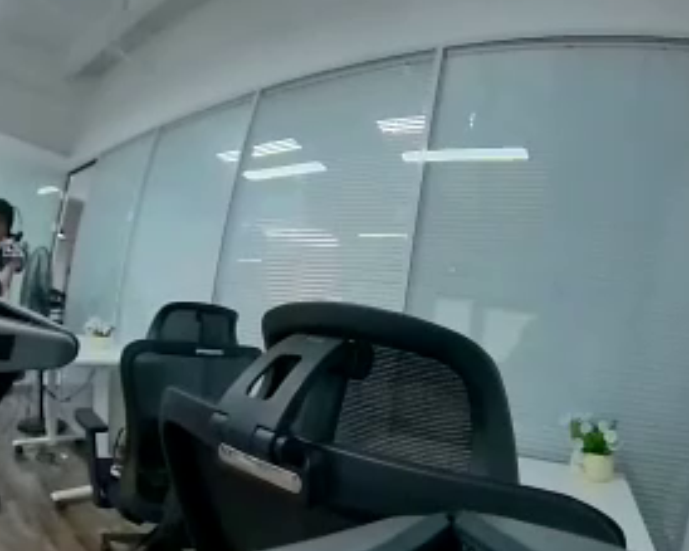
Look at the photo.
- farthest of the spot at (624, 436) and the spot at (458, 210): spot at (458, 210)
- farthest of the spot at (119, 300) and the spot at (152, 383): spot at (119, 300)
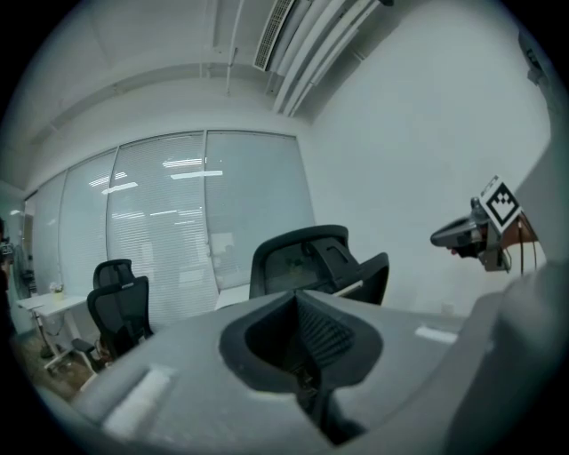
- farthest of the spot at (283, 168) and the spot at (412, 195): spot at (283, 168)
